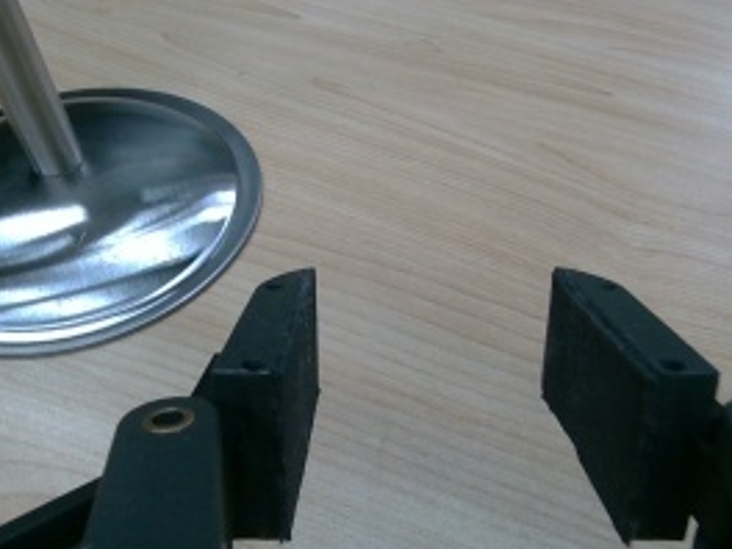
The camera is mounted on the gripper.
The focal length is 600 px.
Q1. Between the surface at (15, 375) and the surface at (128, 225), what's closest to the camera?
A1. surface at (15, 375)

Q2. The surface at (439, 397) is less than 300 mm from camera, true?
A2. yes

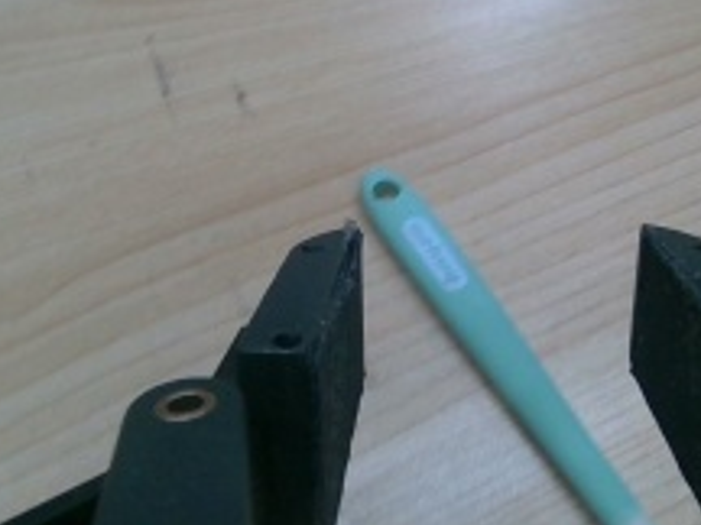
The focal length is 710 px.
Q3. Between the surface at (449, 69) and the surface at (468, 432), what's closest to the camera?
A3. surface at (468, 432)

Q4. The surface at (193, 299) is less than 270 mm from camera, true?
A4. yes

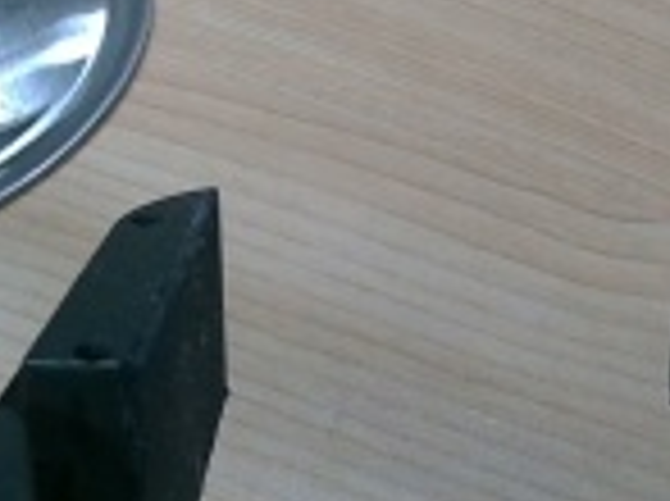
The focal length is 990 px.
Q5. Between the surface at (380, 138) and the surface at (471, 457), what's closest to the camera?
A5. surface at (471, 457)

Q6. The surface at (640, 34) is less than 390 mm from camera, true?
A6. yes

